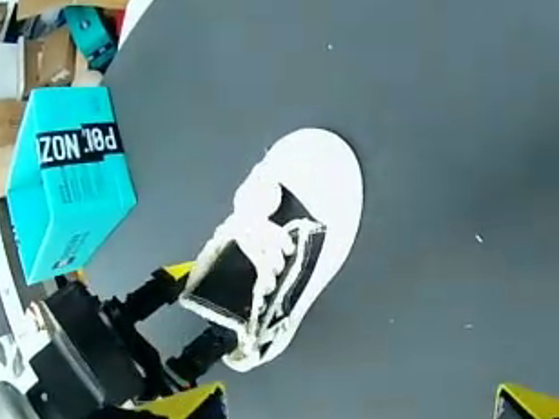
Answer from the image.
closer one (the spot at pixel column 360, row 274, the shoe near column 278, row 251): shoe near column 278, row 251
